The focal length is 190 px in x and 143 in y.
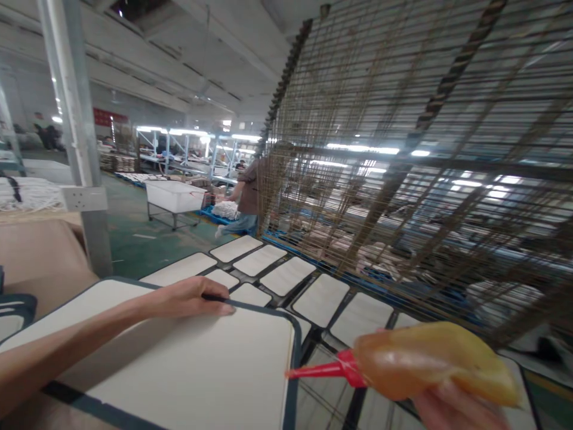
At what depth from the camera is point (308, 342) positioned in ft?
1.859

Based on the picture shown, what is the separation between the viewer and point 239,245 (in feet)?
3.362

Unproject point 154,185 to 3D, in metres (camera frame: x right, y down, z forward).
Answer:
(-1.661, -0.507, 2.123)

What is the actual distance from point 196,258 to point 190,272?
117 millimetres

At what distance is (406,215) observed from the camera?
3400mm

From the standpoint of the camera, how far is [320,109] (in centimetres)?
76.2

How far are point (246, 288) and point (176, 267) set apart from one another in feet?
1.138

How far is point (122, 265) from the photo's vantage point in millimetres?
1350

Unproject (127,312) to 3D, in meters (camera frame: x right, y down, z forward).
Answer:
(-0.163, 0.134, 0.166)

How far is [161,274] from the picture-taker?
0.712 metres

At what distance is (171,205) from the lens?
2143 mm

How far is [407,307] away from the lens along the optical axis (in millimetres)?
834

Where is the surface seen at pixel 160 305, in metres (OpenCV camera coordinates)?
(-0.139, 0.134, 0.185)

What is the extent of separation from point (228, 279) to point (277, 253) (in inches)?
14.30

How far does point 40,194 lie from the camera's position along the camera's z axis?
92.9 cm
